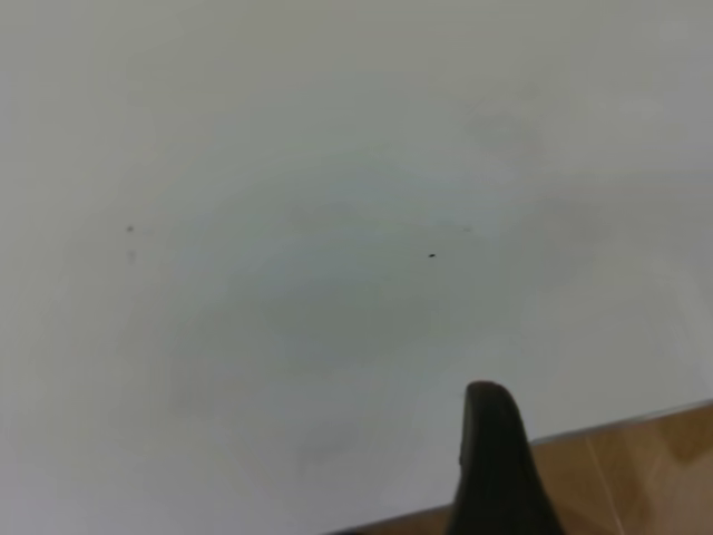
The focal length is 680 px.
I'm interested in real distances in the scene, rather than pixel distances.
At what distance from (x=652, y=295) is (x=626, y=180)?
88mm

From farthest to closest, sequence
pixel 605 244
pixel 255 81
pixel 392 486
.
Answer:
pixel 255 81
pixel 605 244
pixel 392 486

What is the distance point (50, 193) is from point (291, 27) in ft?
0.745

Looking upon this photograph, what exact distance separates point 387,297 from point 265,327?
82mm

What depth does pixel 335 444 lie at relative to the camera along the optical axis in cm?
41.4

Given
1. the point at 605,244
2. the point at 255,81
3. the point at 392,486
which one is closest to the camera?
the point at 392,486

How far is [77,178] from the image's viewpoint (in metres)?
0.502

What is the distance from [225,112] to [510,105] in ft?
0.708

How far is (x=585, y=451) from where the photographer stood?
0.408m

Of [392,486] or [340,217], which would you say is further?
[340,217]

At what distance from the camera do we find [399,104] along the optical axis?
0.519 m

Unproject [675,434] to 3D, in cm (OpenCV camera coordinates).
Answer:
(18.6, 9.5, 41.1)

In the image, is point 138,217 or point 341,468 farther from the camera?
point 138,217

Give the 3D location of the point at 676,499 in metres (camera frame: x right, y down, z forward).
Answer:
(0.179, 0.129, 0.395)

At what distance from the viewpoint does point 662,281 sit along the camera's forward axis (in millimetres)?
450

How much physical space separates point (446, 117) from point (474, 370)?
0.646 feet

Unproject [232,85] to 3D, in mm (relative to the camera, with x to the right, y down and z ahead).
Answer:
(-102, -148, 533)

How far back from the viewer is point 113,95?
1.750ft

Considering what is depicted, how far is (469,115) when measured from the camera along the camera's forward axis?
0.512m

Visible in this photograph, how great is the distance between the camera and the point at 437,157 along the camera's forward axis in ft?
1.631

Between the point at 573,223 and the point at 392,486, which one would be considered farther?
the point at 573,223

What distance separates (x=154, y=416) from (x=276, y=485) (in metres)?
0.089

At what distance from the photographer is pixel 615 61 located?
1.728 feet
